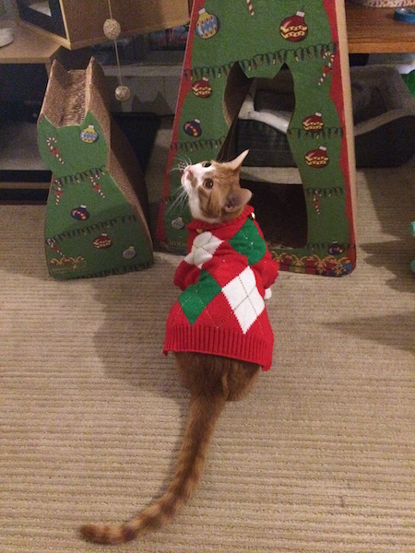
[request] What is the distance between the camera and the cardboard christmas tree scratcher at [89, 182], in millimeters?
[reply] About 1099 mm from the camera.
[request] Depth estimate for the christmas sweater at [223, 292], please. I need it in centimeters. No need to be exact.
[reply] 93 cm, roughly.
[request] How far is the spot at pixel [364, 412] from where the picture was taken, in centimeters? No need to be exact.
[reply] Somewhere near 98 cm.
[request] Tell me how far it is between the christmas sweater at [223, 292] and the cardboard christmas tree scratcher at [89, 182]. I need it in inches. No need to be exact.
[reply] Roughly 13 in in a straight line.
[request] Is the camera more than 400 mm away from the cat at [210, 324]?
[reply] yes
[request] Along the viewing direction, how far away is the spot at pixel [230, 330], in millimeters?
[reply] It's 903 mm away.
